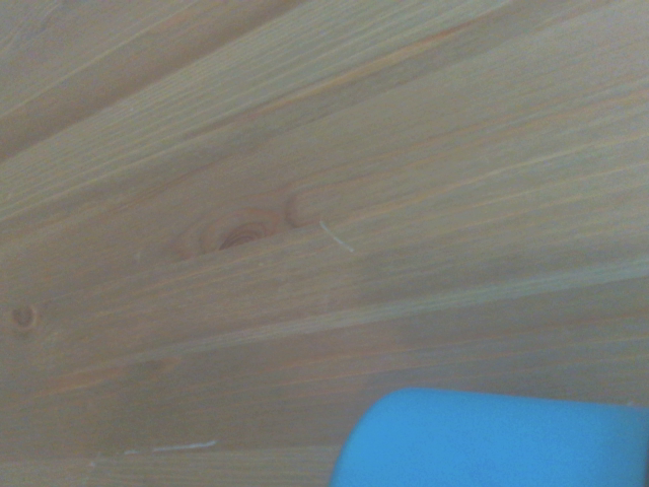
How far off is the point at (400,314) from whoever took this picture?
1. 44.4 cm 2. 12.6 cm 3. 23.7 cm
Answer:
3
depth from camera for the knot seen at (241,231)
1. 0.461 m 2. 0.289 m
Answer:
2
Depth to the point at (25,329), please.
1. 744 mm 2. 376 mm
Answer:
2
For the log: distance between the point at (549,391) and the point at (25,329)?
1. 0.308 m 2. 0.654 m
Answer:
1
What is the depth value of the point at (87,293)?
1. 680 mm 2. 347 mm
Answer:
2
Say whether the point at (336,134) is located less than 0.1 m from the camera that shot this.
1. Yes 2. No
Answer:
2
